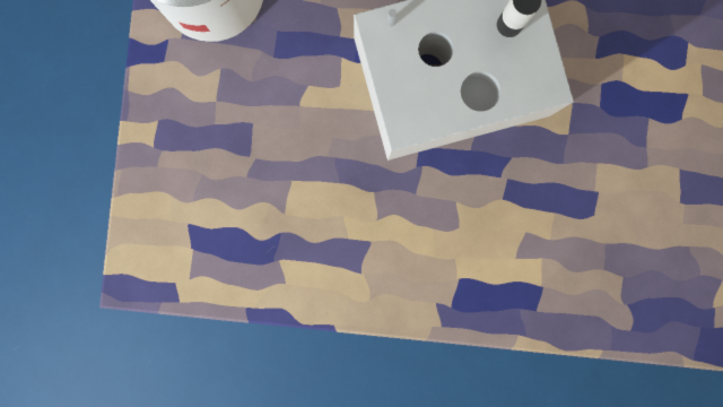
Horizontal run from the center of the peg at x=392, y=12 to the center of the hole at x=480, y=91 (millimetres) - 71 mm
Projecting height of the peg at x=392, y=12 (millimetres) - 27 mm
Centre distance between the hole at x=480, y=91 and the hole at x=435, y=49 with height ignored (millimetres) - 38 mm
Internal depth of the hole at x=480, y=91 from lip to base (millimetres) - 19 mm
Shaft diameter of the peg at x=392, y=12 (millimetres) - 5 mm
